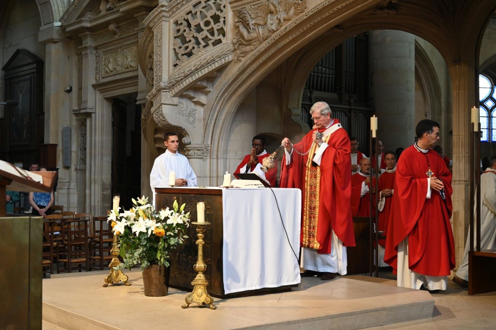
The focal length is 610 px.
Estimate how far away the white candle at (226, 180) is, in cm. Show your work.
Endpoints: (227, 171), (225, 187)
True span ~ 13.4 cm
Span in the image = sqrt((227 - 225)**2 + (187 - 171)**2) = 16 px
Distance from the camera = focal length * true span / span in the image = 610 * 13.4 / 16 = 510.9 cm
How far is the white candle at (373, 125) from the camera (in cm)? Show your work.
Endpoints: (373, 115), (373, 138)
True span ~ 23.9 cm
Span in the image = 138 - 115 = 23 px
Distance from the camera = focal length * true span / span in the image = 610 * 23.9 / 23 = 633.9 cm
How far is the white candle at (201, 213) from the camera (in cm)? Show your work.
Endpoints: (200, 201), (200, 223)
True span ~ 15.7 cm
Span in the image = 223 - 201 = 22 px
Distance from the camera = focal length * true span / span in the image = 610 * 15.7 / 22 = 435.3 cm
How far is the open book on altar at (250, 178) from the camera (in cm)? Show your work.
Endpoints: (234, 174), (271, 185)
True span ~ 32.3 cm
Span in the image = sqrt((271 - 234)**2 + (185 - 174)**2) = 39 px
Distance from the camera = focal length * true span / span in the image = 610 * 32.3 / 39 = 505.2 cm
